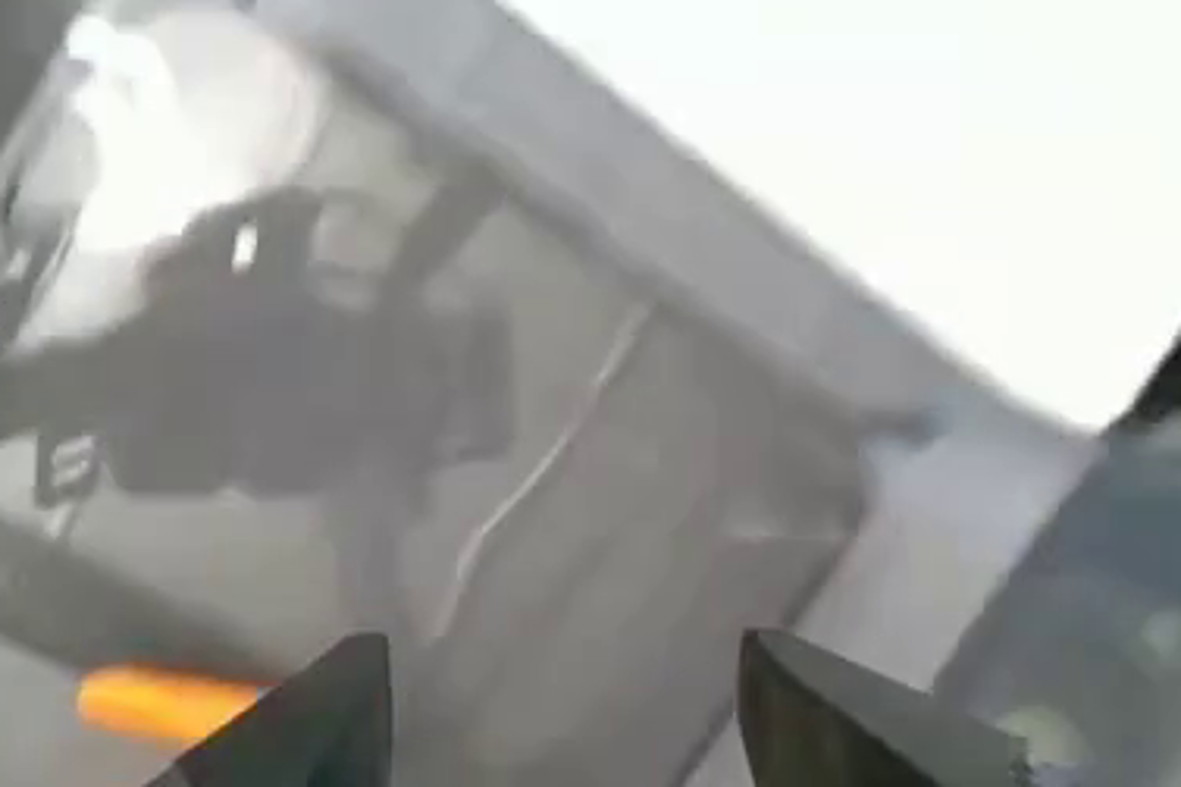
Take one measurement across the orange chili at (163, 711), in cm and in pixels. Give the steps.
Real size ≈ 1.4 cm
Endpoints: (159, 747), (169, 673)
Size in the image = sqrt((169 - 159)^2 + (747 - 673)^2) = 75 px
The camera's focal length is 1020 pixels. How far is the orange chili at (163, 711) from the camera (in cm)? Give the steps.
Distance = focal length * real size / size in the image = 1020 * 1.4 / 75 = 19.0 cm
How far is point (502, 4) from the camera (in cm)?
18.1
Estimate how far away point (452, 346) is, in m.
0.19
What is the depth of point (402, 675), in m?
0.21
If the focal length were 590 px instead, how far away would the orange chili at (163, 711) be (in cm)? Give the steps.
Distance = focal length * real size / size in the image = 590 * 1.4 / 75 = 11.0 cm
